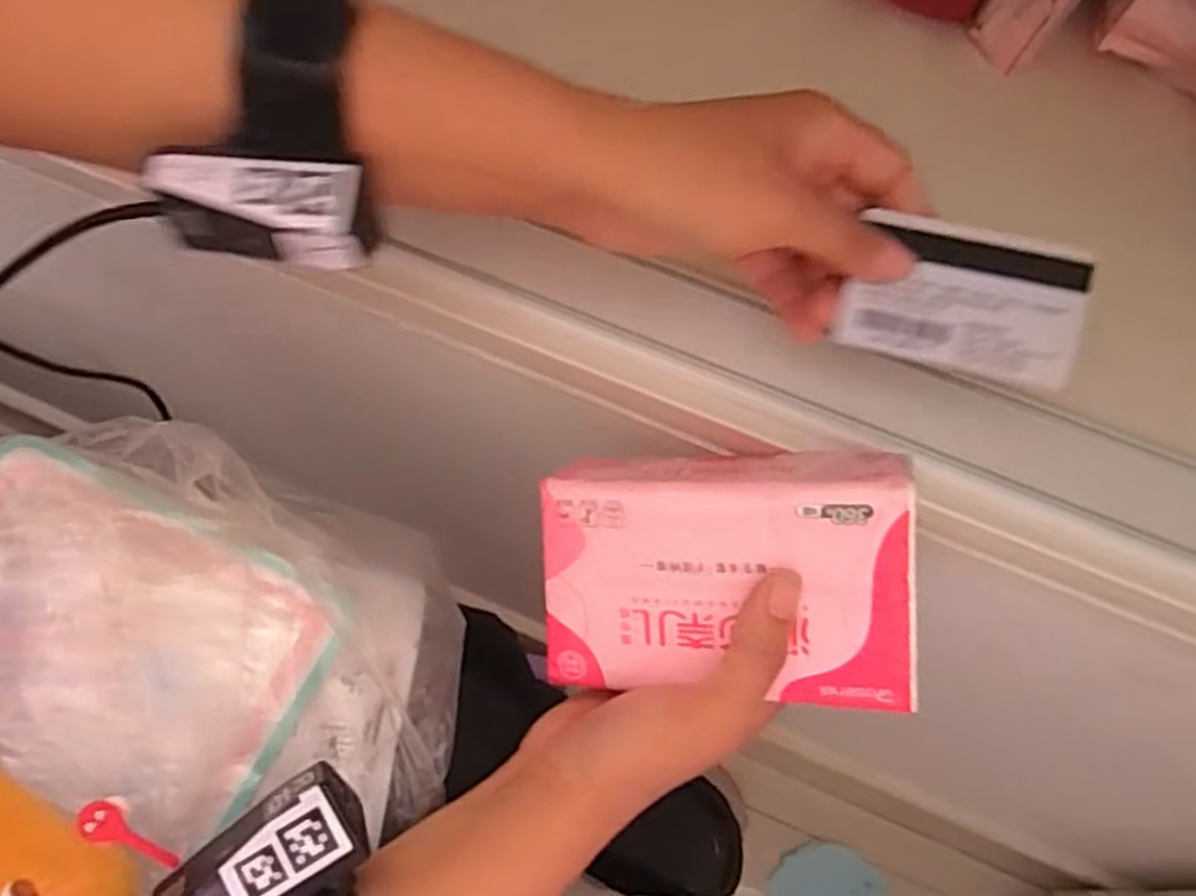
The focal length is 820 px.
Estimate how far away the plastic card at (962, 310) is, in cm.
31.7
